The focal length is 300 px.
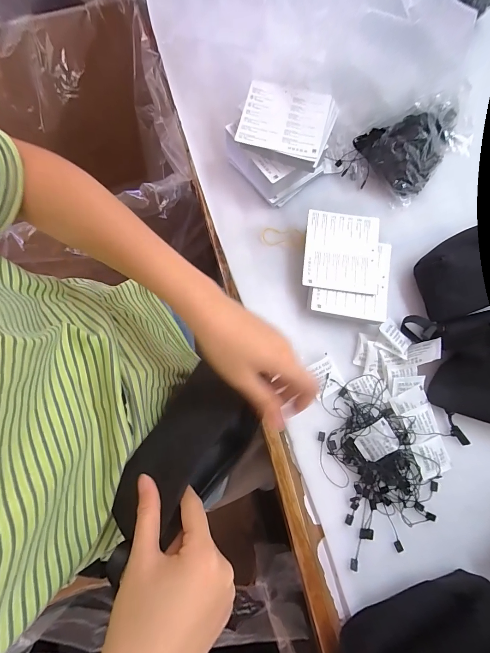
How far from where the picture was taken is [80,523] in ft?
0.803

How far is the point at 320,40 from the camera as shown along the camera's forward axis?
0.342m

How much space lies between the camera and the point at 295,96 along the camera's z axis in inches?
14.53

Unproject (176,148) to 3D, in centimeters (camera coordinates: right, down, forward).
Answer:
(-15.5, -39.9, 67.9)

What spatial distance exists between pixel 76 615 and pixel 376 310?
2.512 feet

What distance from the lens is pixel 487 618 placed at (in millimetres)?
268

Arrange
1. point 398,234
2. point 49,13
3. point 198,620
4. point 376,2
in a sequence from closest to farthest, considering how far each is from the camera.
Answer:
point 198,620 < point 376,2 < point 398,234 < point 49,13

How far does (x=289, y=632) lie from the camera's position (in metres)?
0.454

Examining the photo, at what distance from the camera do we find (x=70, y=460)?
237mm

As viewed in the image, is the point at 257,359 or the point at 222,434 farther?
the point at 222,434

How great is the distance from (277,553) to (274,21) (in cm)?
80.8

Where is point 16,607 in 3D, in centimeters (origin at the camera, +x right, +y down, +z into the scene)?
(-14.2, 17.5, 18.9)

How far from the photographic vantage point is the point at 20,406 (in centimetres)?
20.7

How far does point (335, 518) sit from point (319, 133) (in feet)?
1.453

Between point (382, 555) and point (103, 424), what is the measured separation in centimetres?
32.3

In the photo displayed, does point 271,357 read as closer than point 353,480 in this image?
Yes

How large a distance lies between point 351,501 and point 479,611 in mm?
127

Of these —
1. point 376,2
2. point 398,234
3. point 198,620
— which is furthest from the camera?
point 398,234

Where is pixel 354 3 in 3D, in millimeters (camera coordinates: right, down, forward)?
(112, -331, 310)

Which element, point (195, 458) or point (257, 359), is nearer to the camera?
point (257, 359)

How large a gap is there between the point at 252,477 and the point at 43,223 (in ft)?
1.412

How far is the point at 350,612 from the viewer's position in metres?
0.316

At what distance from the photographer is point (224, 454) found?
0.318 meters
